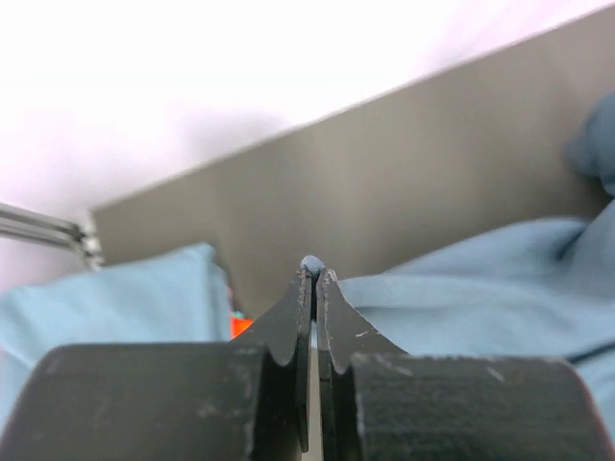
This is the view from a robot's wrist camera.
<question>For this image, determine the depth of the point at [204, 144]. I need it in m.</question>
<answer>0.470 metres</answer>
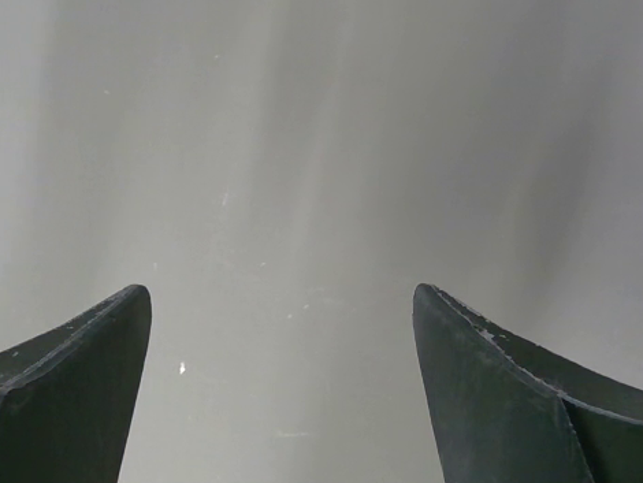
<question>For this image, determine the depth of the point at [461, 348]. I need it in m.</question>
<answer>0.112 metres</answer>
